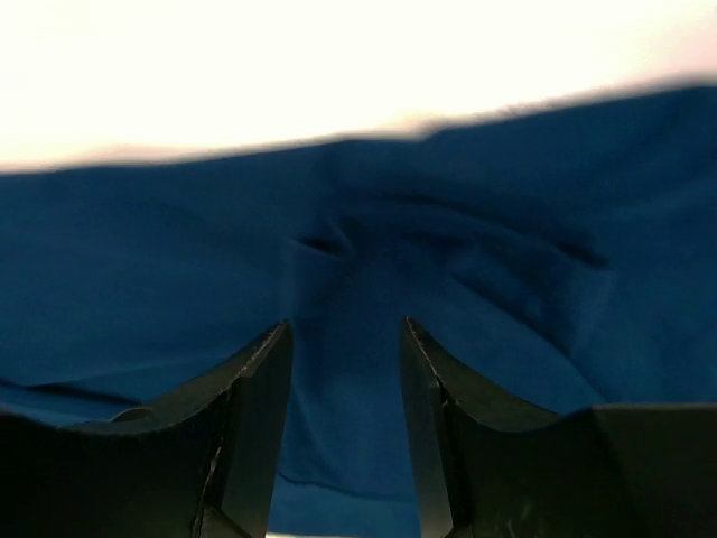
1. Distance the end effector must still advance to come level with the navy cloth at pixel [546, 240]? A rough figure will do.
48 mm.
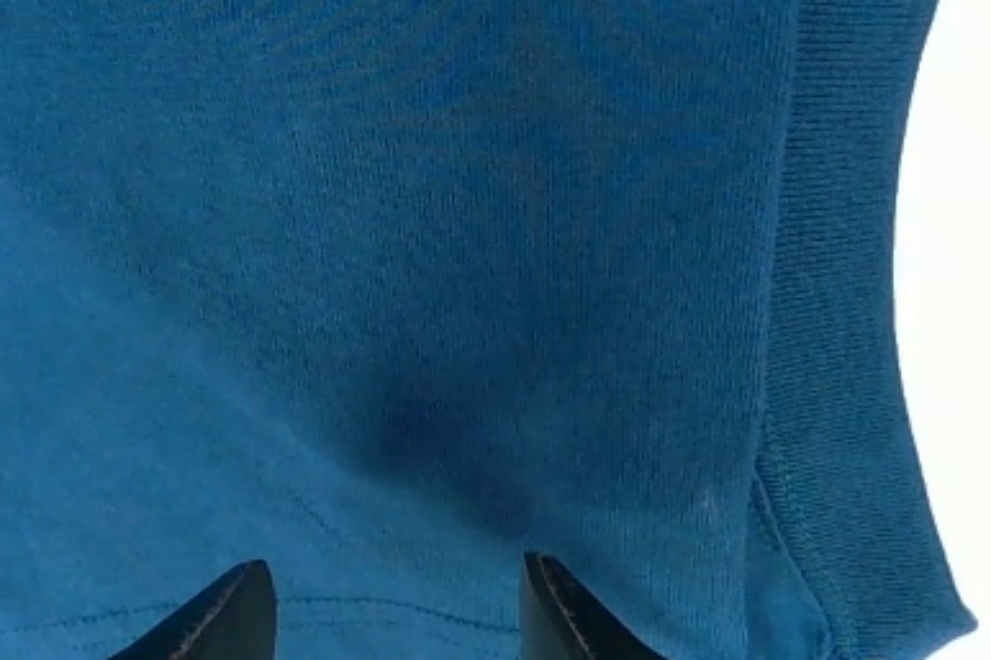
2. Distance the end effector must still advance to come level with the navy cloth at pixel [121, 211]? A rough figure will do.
26 mm.
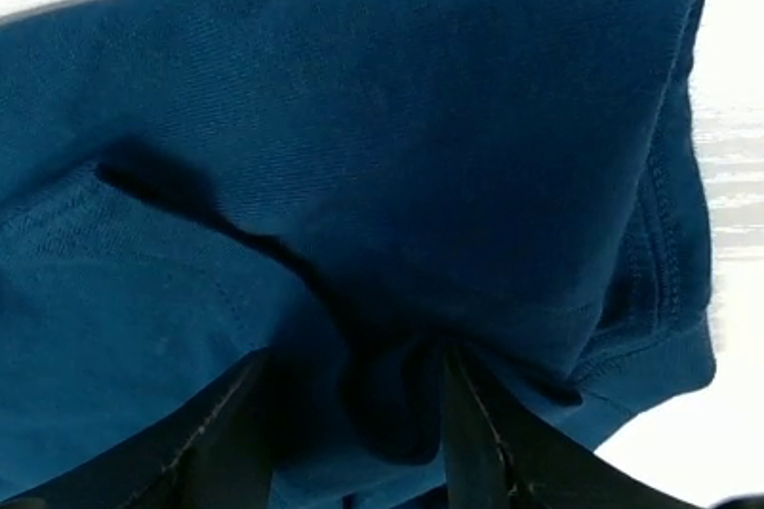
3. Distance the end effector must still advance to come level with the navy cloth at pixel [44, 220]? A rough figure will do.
13 mm.
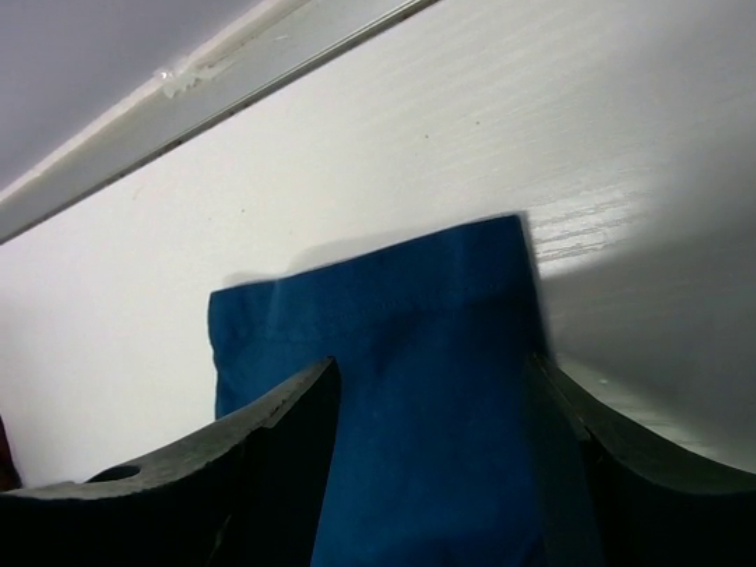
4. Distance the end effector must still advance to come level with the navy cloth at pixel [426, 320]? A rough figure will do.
21 mm.
